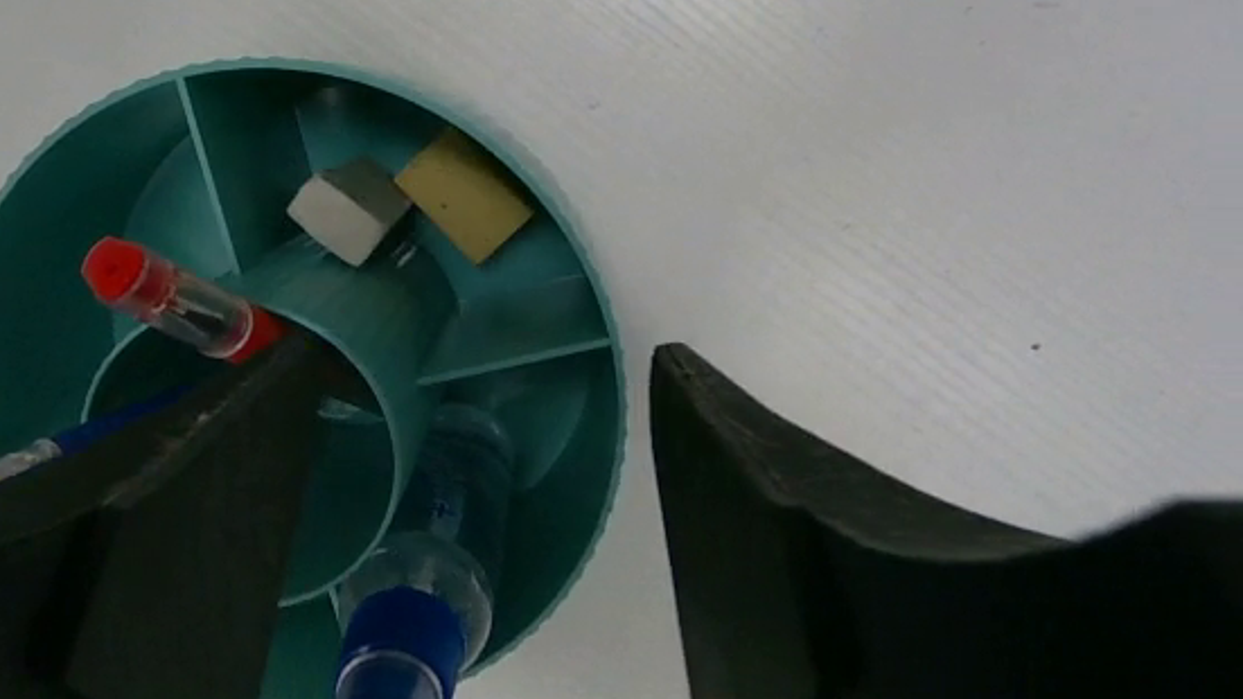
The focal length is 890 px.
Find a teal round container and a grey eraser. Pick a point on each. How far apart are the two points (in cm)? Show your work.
Teal round container: pixel (19, 201), depth ≈ 18.7 cm
Grey eraser: pixel (348, 210), depth ≈ 19.7 cm
Gap across the image ≈ 6.9 cm
Depth gap = 19.7 - 18.7 = 1.0 cm
Distance = √(gap across the image² + depth gap²) = √(6.9² + 1.0²) = 7.0 cm
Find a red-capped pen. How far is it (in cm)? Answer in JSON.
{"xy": [172, 301], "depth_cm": 12.6}
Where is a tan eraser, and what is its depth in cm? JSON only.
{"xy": [463, 195], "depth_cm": 23.1}
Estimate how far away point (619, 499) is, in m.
0.289
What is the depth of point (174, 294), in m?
0.126
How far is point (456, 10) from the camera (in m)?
0.262
